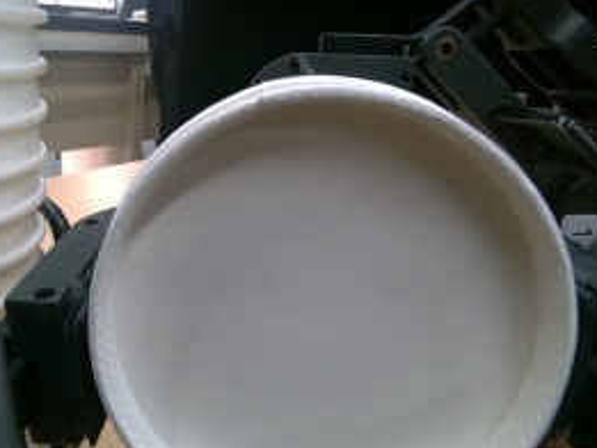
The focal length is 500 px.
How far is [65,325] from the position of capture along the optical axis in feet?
0.230

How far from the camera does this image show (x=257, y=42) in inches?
54.52

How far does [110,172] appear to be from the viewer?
1.999 ft

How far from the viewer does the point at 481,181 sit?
0.261ft

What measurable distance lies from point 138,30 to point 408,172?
1.847 m

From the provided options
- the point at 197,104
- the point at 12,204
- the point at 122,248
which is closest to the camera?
the point at 122,248

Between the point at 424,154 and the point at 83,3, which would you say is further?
the point at 83,3

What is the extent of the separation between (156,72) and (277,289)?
176.4 centimetres

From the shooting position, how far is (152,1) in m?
1.643

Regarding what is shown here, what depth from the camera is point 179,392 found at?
7.9cm

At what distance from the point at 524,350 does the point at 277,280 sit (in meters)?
0.041

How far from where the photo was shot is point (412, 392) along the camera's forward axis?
0.269 feet

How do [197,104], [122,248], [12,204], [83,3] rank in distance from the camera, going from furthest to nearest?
[83,3] → [197,104] → [12,204] → [122,248]

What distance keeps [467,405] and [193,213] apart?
0.178ft

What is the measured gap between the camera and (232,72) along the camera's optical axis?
58.06 inches

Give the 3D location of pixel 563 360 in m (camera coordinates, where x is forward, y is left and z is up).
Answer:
(0.076, -0.039, -0.020)

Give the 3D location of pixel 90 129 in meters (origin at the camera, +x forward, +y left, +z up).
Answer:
(1.827, 0.791, 0.361)

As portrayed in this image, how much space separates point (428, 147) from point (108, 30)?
6.058 ft

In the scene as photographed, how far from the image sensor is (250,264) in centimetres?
8.1

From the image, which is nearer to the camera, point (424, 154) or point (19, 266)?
point (424, 154)

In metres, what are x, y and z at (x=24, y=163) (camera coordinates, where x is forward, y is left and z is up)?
(0.141, 0.082, 0.018)

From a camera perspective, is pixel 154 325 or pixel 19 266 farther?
pixel 19 266
